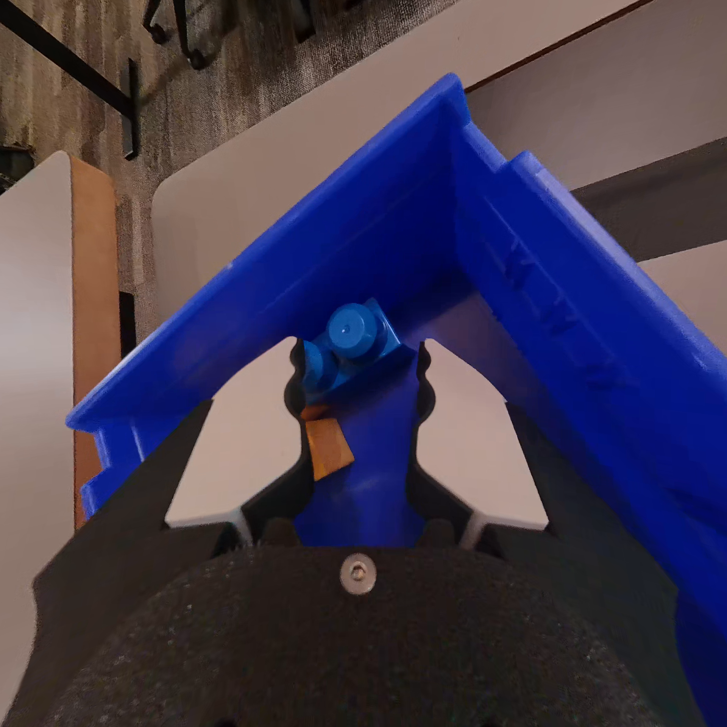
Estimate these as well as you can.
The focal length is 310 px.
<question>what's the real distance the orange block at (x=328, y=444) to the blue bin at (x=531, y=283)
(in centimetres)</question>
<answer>Roughly 13.2 cm.</answer>
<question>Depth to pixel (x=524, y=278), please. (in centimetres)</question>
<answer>The depth is 11.2 cm.</answer>
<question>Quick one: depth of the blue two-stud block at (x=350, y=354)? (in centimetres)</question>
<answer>Maybe 14.3 cm.</answer>
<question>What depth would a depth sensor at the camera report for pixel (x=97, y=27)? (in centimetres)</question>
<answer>177.4 cm from the camera.</answer>
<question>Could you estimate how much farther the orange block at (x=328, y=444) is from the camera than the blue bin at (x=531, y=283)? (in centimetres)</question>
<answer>Something like 7.0 cm.</answer>
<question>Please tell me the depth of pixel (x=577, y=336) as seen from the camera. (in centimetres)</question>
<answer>That's 10.1 cm.</answer>
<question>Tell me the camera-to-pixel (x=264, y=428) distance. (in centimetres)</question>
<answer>The depth is 8.1 cm.</answer>
